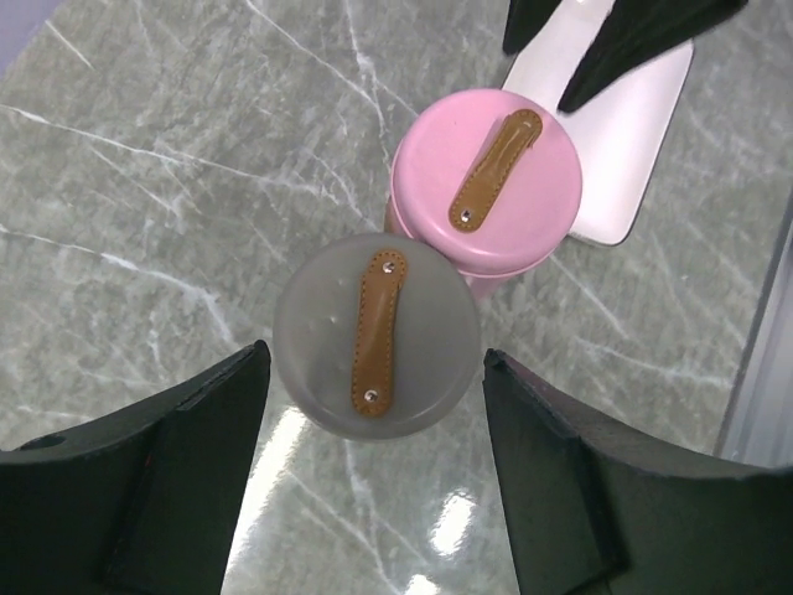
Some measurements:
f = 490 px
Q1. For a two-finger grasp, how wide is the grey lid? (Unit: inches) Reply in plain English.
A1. Just about 4.0 in.

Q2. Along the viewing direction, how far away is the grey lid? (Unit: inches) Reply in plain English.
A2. It's 9.0 in away.

